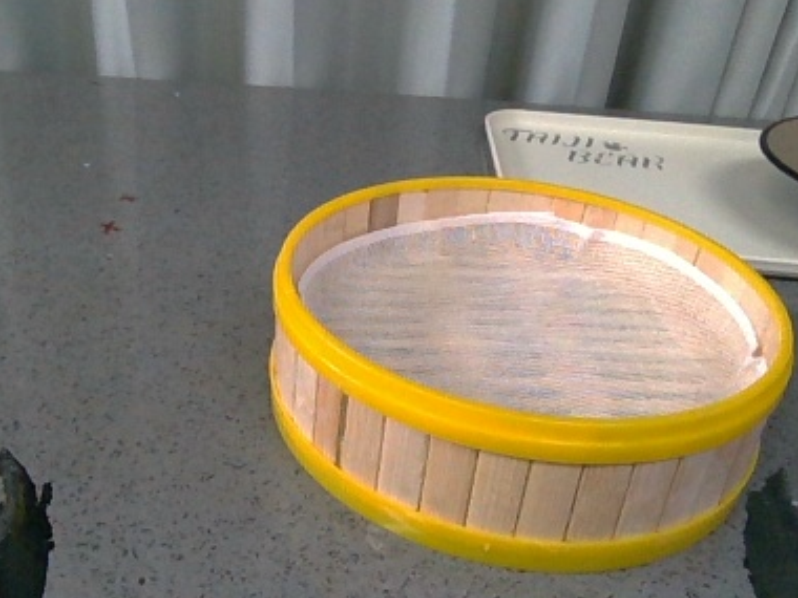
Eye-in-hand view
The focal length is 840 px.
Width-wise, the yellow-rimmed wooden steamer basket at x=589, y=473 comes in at 18.1cm.
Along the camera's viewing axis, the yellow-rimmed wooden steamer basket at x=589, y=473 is 27.7cm out.
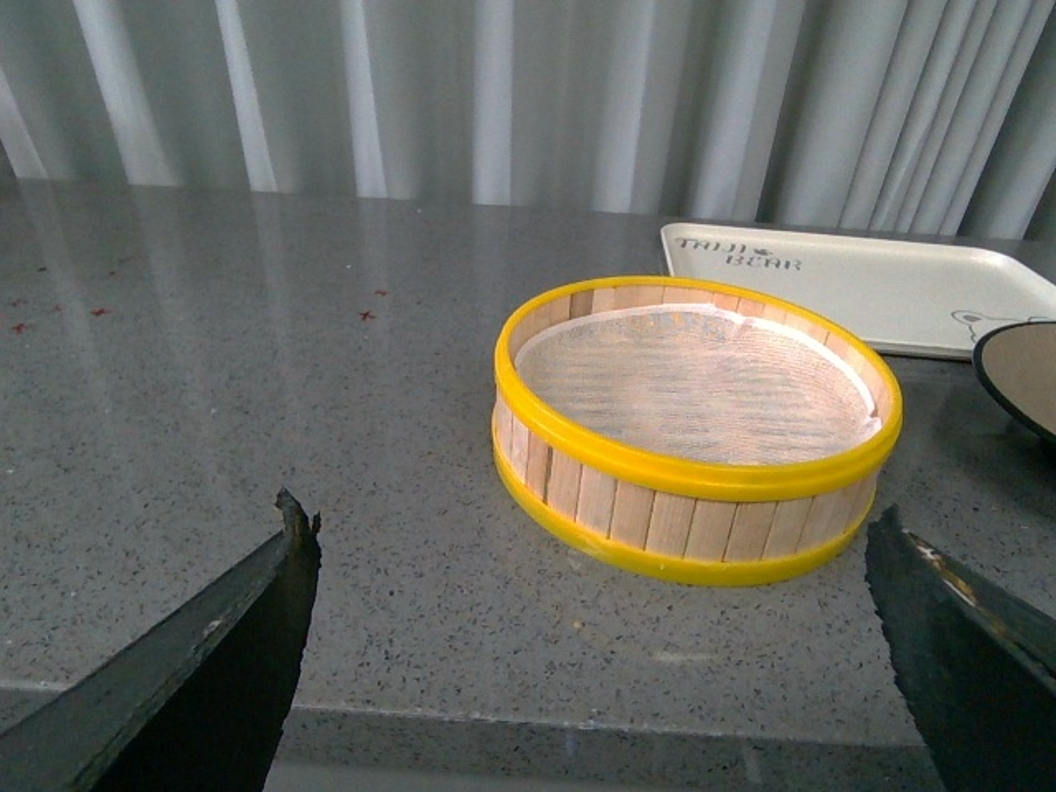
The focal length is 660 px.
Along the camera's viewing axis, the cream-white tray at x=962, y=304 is 61.9cm out.
